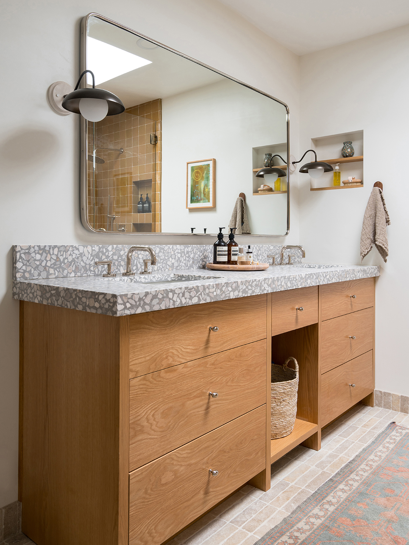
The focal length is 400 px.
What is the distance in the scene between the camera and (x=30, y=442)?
1390 mm

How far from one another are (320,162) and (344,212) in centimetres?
41

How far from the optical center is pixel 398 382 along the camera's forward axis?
255cm

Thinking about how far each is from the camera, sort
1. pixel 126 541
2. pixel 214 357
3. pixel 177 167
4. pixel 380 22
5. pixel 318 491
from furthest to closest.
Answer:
pixel 380 22
pixel 177 167
pixel 318 491
pixel 214 357
pixel 126 541

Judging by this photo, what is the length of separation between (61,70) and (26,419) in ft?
4.31

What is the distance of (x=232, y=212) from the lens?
2.39 meters

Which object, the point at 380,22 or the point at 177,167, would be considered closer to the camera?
the point at 177,167

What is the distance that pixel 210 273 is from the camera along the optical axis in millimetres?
1921

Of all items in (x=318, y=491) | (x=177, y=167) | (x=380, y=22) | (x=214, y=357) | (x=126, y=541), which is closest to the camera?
(x=126, y=541)

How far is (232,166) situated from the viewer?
2355 mm

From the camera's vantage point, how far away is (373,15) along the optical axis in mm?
2395

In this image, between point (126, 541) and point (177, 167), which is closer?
point (126, 541)

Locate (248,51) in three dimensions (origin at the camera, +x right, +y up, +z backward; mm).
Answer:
(279, 1390, -2492)

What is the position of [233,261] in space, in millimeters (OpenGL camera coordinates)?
(161, 60, -2199)

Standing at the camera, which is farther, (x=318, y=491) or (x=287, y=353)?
(x=287, y=353)

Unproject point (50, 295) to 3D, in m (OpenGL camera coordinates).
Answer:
(-0.48, -0.07, -1.24)

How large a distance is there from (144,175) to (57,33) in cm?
63

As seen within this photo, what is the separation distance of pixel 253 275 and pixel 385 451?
46.3 inches

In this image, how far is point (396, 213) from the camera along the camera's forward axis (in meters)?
2.54

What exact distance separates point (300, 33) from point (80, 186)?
6.45 feet

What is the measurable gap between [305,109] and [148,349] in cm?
249

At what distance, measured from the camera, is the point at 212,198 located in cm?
222

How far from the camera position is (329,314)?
2074 mm
